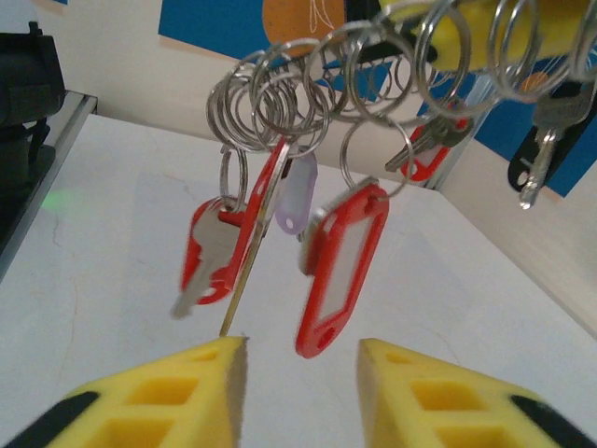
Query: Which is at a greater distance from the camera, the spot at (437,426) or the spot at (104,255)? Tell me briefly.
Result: The spot at (104,255) is more distant.
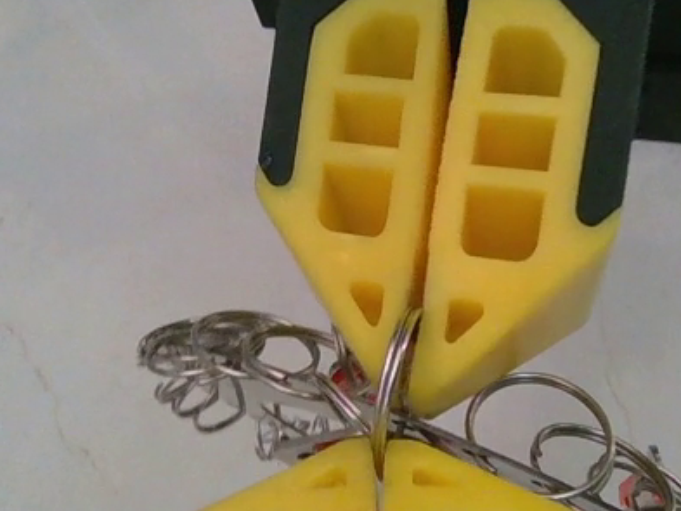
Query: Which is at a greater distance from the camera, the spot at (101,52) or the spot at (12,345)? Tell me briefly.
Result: The spot at (101,52) is more distant.
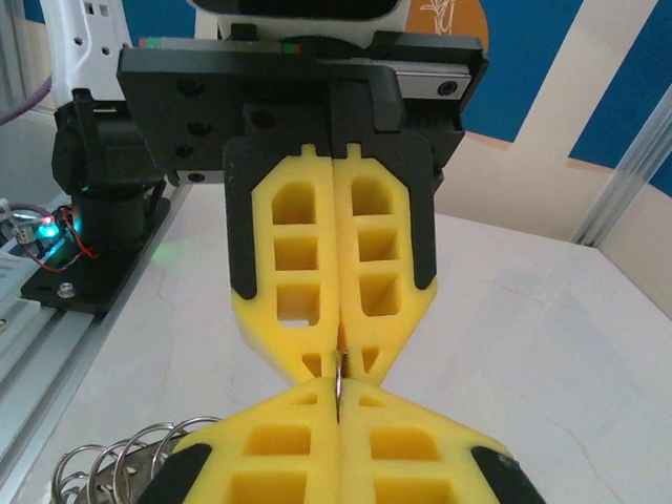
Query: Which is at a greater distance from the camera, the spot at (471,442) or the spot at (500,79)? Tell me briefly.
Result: The spot at (500,79) is more distant.
